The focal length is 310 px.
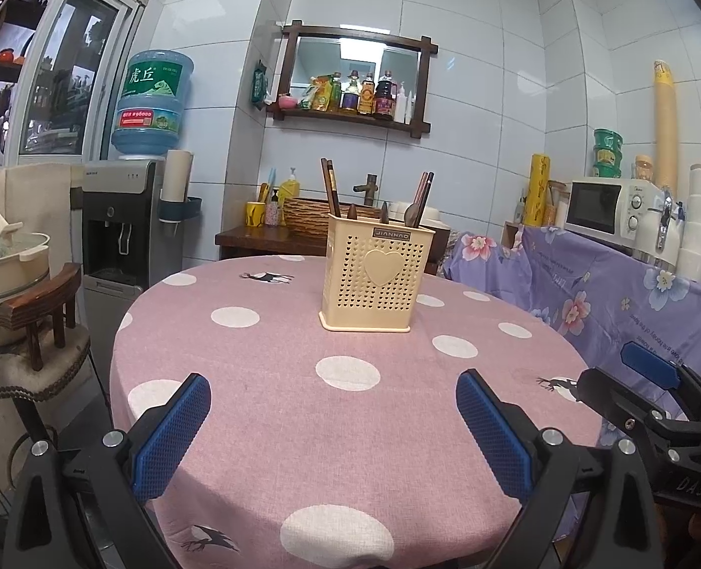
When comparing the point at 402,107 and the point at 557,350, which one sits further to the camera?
the point at 402,107

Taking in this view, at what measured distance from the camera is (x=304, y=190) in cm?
140.8

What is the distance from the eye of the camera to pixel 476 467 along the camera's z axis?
0.670 ft

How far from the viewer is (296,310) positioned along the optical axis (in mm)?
473

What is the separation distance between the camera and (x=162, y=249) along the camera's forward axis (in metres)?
0.90

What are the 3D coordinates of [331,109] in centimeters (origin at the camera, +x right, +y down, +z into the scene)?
(-7.8, -79.6, 122.8)

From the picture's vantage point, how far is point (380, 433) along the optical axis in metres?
0.24

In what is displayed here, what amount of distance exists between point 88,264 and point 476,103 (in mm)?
1857

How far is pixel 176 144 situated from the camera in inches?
36.11

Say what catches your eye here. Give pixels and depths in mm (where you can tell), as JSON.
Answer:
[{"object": "round pink polka-dot table", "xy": [282, 400], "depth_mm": 261}, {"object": "water dispenser", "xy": [132, 221]}, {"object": "purple floral cloth", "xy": [607, 290]}, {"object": "microwave", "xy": [607, 206]}, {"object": "cream perforated utensil holder", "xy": [375, 276], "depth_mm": 409}]

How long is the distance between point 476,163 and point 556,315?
0.85 metres

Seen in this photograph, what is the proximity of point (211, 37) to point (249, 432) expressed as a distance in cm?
134.1

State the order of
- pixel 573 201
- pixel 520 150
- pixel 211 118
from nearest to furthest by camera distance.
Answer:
pixel 211 118
pixel 573 201
pixel 520 150

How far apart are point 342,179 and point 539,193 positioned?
94.5 cm

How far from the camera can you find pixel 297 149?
1351 mm

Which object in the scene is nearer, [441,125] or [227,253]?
[227,253]

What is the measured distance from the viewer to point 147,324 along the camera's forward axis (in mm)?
334

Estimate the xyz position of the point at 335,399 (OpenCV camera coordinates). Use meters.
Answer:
(-0.014, 0.110, 0.277)
